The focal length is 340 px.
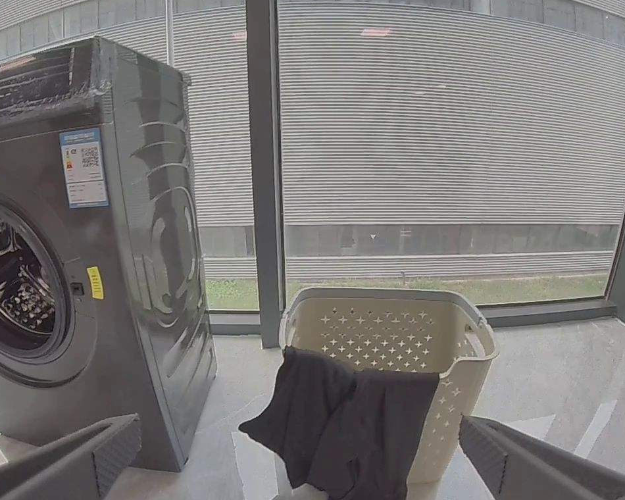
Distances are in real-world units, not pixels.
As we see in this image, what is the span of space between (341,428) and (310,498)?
25.0 centimetres

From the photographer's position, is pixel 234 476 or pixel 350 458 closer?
pixel 350 458

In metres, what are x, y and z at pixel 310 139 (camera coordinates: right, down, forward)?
(-0.005, -0.341, 1.030)

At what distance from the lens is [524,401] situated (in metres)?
0.842

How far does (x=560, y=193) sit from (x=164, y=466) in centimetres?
149.6

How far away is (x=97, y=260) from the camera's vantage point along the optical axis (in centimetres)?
46.0

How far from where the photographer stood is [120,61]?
1.390 feet

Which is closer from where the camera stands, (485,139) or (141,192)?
(141,192)

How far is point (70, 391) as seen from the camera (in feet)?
1.802

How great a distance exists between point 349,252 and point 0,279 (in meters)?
1.015

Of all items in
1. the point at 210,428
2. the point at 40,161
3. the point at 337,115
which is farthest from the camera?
the point at 337,115

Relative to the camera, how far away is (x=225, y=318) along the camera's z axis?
122.2cm

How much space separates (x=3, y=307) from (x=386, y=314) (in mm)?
880

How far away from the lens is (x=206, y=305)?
88.6 centimetres

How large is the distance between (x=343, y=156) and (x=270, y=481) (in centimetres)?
91.0

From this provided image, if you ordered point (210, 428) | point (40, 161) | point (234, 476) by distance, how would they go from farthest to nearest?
point (210, 428), point (234, 476), point (40, 161)

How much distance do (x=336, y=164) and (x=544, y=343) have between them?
982 mm

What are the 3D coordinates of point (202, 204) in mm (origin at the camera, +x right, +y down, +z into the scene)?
(-362, -149, 1085)

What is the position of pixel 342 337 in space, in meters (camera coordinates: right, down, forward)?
(0.072, 0.207, 0.796)

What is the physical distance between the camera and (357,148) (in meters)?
1.043

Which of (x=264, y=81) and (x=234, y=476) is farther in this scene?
(x=264, y=81)

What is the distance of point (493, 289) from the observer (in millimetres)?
1230

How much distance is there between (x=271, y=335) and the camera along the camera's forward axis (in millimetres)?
1118
